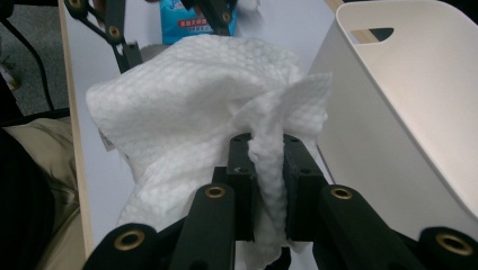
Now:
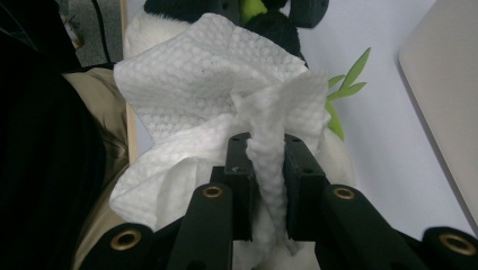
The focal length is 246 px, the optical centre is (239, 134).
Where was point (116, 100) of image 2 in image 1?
[63, 149]
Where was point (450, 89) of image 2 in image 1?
[327, 123]
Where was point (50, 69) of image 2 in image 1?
out of view
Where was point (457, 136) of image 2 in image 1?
[336, 157]
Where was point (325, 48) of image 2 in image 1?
hidden
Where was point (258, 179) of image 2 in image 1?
moved
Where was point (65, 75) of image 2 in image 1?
[7, 129]
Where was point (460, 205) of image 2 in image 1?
hidden
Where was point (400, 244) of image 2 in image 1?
on the gripper
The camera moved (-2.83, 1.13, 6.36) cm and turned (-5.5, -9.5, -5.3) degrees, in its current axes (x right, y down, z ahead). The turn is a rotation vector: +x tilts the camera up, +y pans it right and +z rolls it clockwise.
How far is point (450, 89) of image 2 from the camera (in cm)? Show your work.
Same point in image 1: (327, 123)
Lens distortion: small
Without the rotation = (327, 123) rotated by (5.5, 9.5, 5.3) degrees = (379, 108)
Parallax in x = 379 − 450 = -71 px
Pixels from centre = 379 − 239 = 140 px
Depth = (focal length × move right − pixels from centre × move ahead) / parallax = (246 × (-2.83) − 140 × 6.36) / (-71) = (-696.18 − 890.4) / (-71) = -1586.58 / (-71) = 22.3 cm
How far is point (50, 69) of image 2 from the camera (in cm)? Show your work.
Same point in image 1: out of view, so can't triangulate
Estimated depth ≈ 33.2 cm
